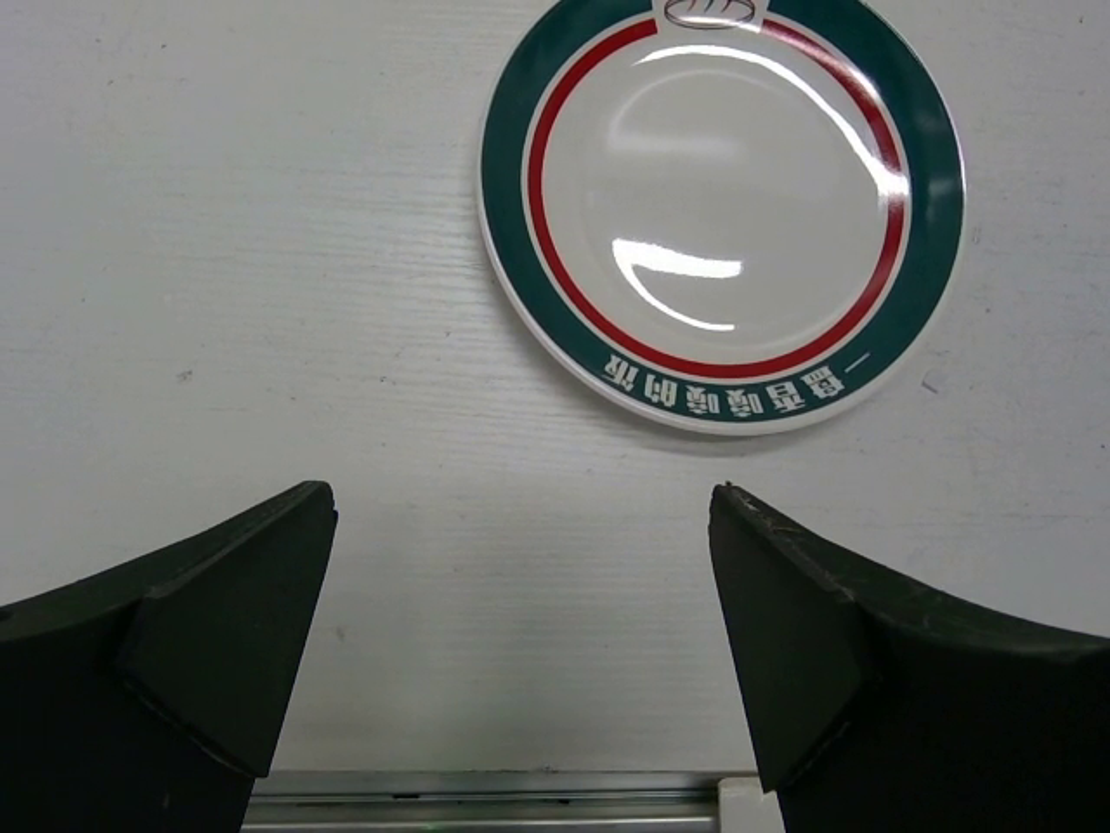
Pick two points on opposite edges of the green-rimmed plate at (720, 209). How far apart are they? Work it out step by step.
True size ≈ 17.8 cm
Edge pixels: (481, 218), (965, 218)
Apparent size = 965 − 481 = 484 px
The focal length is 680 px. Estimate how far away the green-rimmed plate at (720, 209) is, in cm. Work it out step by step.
Distance from the camera = focal length × true size ÷ apparent size = 680 × 17.8 ÷ 484 = 25.0 cm
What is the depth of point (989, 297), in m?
0.26
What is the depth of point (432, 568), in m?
0.24
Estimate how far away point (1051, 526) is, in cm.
25.5
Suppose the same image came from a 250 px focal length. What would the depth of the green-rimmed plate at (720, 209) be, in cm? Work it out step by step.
Distance from the camera = focal length × true size ÷ apparent size = 250 × 17.8 ÷ 484 = 9.2 cm
